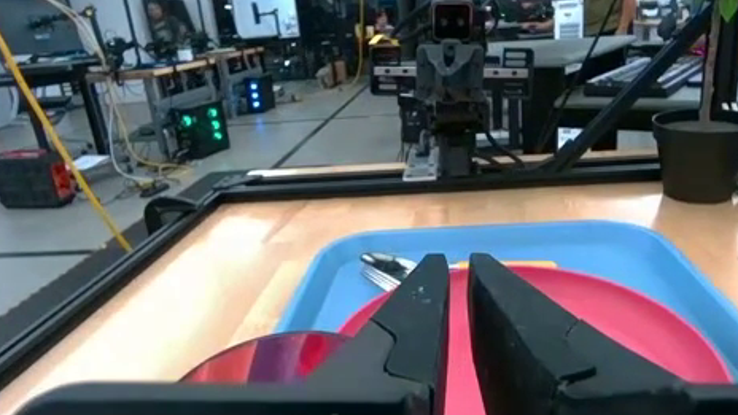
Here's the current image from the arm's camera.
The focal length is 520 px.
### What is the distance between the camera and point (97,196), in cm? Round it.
405 cm.

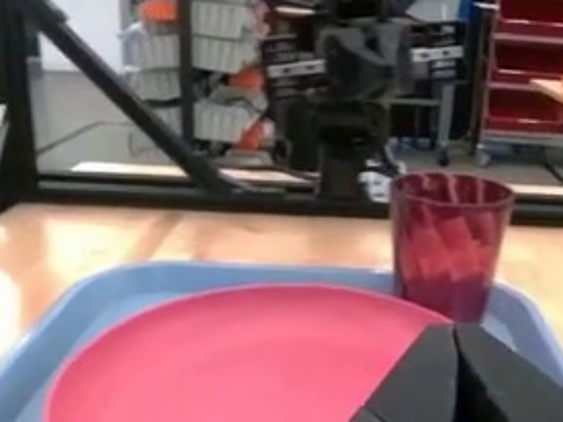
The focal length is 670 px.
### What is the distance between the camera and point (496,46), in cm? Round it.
362 cm.

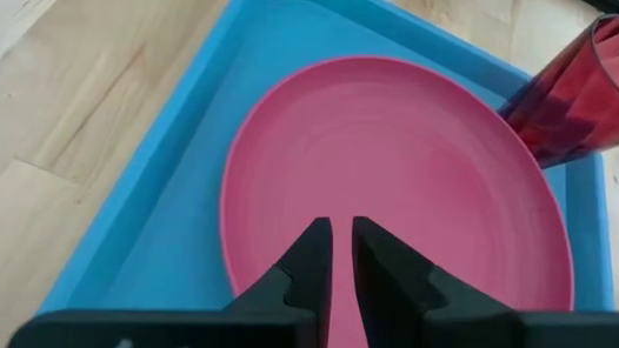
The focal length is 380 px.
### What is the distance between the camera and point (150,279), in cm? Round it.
21 cm.

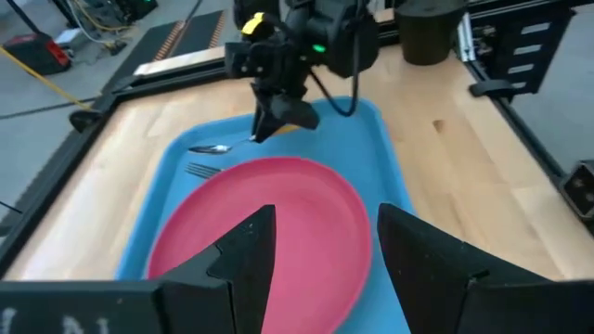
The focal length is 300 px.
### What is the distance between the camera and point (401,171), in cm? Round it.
40 cm.

